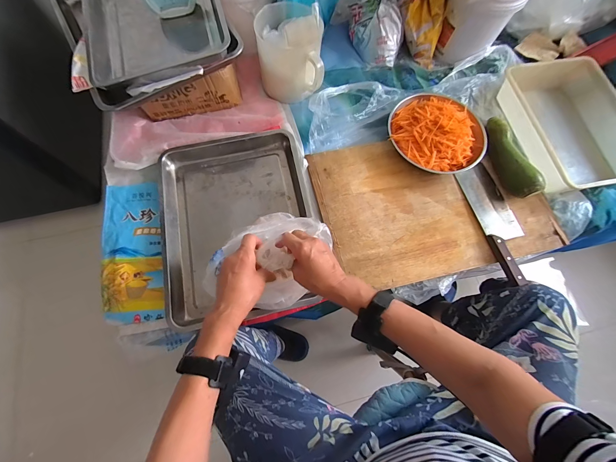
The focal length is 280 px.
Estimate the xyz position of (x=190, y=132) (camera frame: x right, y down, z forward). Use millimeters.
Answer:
(-305, -254, 715)

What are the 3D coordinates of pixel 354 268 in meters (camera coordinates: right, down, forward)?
(0.103, 0.084, 0.618)

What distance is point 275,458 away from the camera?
15.80 inches

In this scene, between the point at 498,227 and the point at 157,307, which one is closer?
the point at 157,307

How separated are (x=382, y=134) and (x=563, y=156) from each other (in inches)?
19.39

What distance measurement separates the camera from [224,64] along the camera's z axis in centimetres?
64.2

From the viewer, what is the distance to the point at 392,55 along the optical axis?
83.0cm

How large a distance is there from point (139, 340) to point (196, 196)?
1.128ft

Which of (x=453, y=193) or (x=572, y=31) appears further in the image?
(x=572, y=31)

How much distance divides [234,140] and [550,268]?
2.591 metres

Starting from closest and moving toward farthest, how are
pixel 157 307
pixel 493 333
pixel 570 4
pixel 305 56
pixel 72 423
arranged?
pixel 493 333 < pixel 157 307 < pixel 305 56 < pixel 570 4 < pixel 72 423

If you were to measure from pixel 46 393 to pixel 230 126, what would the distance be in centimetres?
120.0

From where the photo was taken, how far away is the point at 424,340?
13.69 inches

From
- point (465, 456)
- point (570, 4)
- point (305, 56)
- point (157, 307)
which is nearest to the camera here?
point (465, 456)

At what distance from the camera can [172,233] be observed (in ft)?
2.070

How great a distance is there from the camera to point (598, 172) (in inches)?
30.81

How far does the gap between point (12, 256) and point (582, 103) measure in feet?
6.365

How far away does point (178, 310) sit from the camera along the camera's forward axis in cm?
59.0

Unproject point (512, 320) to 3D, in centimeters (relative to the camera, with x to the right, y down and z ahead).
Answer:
(39.2, 17.2, 53.0)

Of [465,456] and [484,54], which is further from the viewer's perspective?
[484,54]

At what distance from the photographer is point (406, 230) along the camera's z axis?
25.73 inches

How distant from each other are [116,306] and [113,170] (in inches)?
13.34

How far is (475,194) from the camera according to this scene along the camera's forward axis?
2.303 ft
